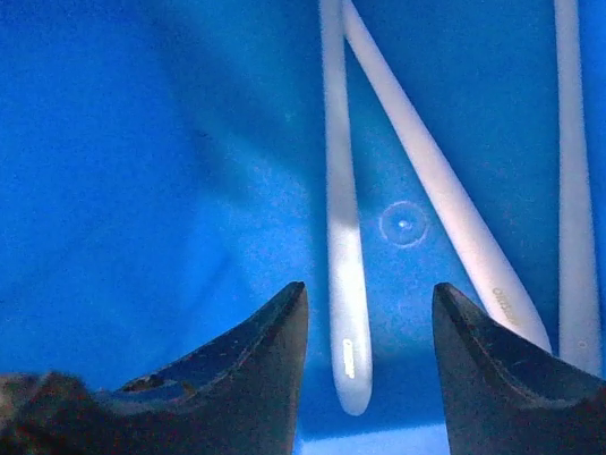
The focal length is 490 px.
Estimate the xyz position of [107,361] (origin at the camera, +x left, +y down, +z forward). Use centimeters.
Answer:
(4.2, 2.9, 11.2)

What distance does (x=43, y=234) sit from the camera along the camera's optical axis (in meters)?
0.10

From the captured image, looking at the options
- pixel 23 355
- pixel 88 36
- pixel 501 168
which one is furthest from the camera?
pixel 501 168

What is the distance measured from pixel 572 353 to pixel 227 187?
0.441 ft

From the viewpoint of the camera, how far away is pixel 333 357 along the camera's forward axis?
18.9 centimetres

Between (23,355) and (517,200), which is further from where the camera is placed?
(517,200)

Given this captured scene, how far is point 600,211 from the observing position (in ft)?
0.46

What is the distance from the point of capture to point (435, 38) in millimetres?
137

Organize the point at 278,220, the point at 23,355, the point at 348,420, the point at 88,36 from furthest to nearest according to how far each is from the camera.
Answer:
1. the point at 348,420
2. the point at 278,220
3. the point at 88,36
4. the point at 23,355

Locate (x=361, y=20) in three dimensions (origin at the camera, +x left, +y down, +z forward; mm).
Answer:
(-17, -59, 138)

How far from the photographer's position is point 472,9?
0.432 feet

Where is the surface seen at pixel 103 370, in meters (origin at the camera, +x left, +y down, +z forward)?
(0.042, 0.031, 0.111)

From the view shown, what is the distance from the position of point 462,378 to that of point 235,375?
50 millimetres

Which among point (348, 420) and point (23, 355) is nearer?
point (23, 355)

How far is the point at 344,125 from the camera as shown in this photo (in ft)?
0.50

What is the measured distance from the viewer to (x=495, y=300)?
0.16 metres

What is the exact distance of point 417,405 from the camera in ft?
0.64

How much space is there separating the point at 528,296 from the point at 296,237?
84mm

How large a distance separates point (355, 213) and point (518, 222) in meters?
0.05

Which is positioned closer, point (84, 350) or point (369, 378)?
point (84, 350)

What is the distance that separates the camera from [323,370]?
0.19 meters

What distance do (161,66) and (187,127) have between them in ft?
0.06
